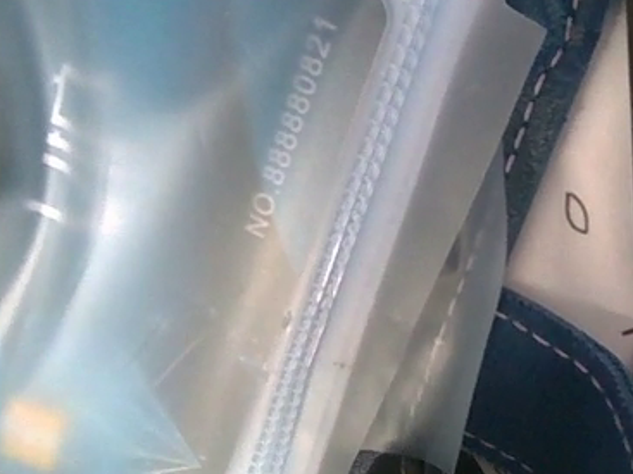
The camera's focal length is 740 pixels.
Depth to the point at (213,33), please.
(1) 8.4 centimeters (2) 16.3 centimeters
(1) 8.4 centimeters
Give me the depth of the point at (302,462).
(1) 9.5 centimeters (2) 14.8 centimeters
(1) 9.5 centimeters
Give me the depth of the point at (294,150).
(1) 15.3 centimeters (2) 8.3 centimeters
(2) 8.3 centimeters
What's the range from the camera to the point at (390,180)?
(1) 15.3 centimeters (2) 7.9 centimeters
(2) 7.9 centimeters
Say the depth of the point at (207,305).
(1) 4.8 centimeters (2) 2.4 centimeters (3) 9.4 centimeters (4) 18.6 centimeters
(3) 9.4 centimeters
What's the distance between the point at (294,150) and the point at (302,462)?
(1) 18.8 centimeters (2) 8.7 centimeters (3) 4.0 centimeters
(3) 4.0 centimeters
